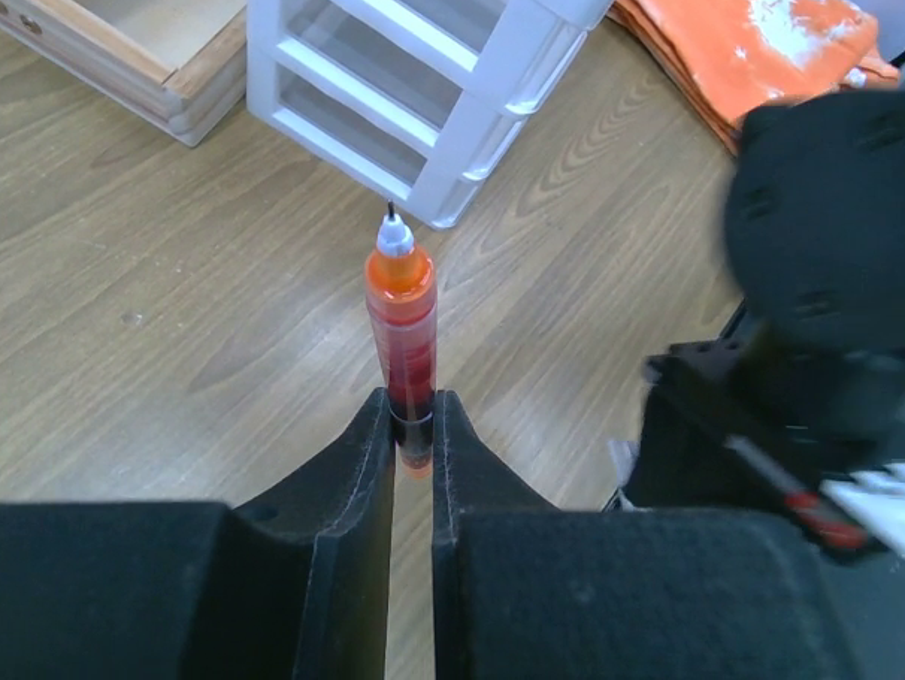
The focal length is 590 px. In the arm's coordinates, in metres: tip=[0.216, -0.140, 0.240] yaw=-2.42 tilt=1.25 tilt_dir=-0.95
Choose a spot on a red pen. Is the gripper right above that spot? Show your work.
Red pen: pixel (402, 331)
Where the gripper would land: (325, 485)
Offset right in the picture: about -0.016 m (measured parallel to the ground, though from here the point appears right of the landing spot)
Offset up in the picture: about -0.003 m
Picture right, in the arm's axes = (cos(yaw), sin(yaw)) = (cos(-2.42), sin(-2.42)) = (-0.751, -0.661)
Picture up, in the arm's axes = (-sin(yaw), cos(yaw)) = (0.661, -0.751)
Move = offset right * picture right + offset up * picture up = -0.016 * (-0.751, -0.661) + (-0.003) * (0.661, -0.751) = (0.010, 0.013) m
New position = tip + move = (0.216, -0.140) + (0.010, 0.013) = (0.226, -0.127) m
Distance to move = sqrt(0.010^2 + 0.013^2) = 0.016 m
Lined up (within 0.02 m)? 0.016 < 0.02, so yes
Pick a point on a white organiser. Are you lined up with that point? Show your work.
White organiser: pixel (438, 90)
Where the gripper would land: (325, 485)
Offset right in the picture: about 0.038 m
Offset up in the picture: about 0.207 m
Picture right, in the arm's axes = (cos(yaw), sin(yaw)) = (cos(-2.42), sin(-2.42)) = (-0.751, -0.661)
Picture up, in the arm's axes = (-sin(yaw), cos(yaw)) = (0.661, -0.751)
Move = offset right * picture right + offset up * picture up = 0.038 * (-0.751, -0.661) + 0.207 * (0.661, -0.751) = (0.108, -0.181) m
New position = tip + move = (0.216, -0.140) + (0.108, -0.181) = (0.324, -0.321) m
Distance to move = sqrt(0.108^2 + (-0.181)^2) = 0.211 m
Lined up (within 0.02 m)? 0.211 >= 0.02, so no
